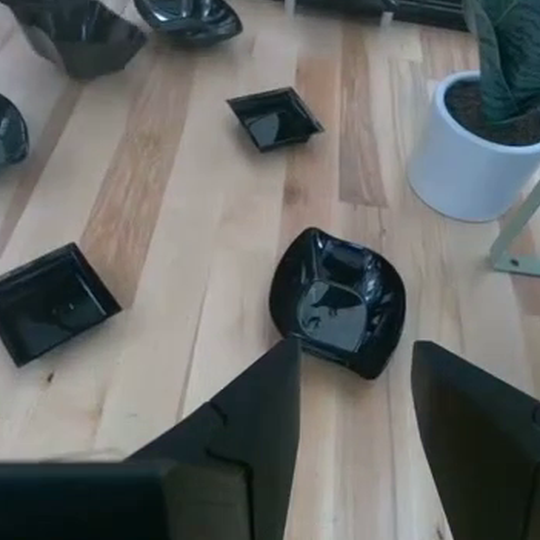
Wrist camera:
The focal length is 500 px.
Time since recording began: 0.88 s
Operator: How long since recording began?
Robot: 0.88 s
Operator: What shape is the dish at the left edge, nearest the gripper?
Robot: Rectangular
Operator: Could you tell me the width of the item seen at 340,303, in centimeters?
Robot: roughly 8.5 centimetres
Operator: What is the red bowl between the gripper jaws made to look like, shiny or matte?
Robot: The bowl near the gripper jaws is black, not red, and it looks shiny.
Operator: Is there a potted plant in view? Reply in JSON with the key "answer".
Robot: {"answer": "yes"}
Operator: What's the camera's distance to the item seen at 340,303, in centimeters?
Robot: roughly 31.4 centimetres
